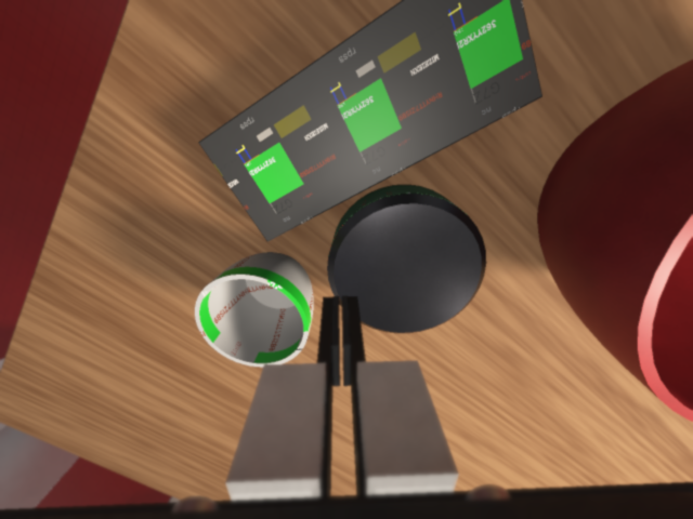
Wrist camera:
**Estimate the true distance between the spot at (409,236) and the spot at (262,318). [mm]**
117 millimetres

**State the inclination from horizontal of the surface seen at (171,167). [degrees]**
0°

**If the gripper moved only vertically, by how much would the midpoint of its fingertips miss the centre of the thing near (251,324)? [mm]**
60 millimetres

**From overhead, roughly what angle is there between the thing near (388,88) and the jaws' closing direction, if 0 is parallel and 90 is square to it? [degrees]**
28°

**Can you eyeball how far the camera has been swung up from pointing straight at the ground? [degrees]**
25°

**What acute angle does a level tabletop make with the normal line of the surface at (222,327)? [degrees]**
3°

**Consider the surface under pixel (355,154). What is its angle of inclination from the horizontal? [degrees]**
0°

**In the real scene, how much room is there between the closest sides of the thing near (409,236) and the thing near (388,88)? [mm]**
5 millimetres

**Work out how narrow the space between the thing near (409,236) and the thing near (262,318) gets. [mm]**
13 millimetres

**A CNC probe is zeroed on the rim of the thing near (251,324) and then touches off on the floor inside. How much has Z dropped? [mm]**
44 millimetres

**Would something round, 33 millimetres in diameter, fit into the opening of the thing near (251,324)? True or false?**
True

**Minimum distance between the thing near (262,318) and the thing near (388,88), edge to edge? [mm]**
8 millimetres

